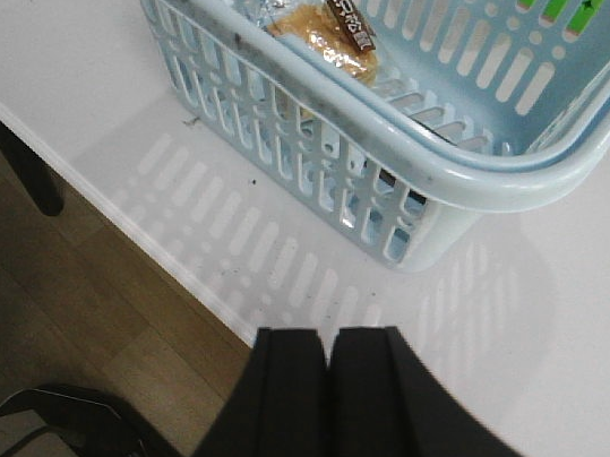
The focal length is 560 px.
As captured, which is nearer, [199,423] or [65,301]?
[199,423]

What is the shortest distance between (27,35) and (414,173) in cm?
40.4

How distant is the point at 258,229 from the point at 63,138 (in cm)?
17.0

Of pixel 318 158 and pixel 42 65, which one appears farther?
pixel 42 65

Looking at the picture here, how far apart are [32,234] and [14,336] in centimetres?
24.1

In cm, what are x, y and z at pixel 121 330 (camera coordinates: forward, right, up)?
(123.7, -40.0, -22.3)

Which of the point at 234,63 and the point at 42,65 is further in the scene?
the point at 42,65

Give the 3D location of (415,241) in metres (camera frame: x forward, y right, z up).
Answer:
(0.332, 0.066, -0.008)

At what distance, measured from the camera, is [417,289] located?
0.401m

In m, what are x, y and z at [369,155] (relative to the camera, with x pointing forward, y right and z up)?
(0.245, 0.028, 0.032)

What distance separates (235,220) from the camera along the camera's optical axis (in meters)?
0.416

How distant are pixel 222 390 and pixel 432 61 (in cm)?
92.1

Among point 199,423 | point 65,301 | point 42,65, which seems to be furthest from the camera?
point 65,301

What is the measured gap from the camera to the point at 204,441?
8.0cm

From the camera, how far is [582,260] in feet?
1.372

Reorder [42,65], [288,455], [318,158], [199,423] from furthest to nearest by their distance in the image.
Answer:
[199,423] > [42,65] > [318,158] > [288,455]

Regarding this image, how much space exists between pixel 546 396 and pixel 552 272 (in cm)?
9.2

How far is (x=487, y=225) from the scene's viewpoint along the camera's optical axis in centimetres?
42.6

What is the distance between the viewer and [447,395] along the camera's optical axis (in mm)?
86

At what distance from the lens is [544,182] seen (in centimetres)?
22.5

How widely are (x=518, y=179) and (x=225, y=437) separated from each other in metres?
0.180

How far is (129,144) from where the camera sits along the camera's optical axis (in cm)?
44.1

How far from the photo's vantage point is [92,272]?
4.236 feet
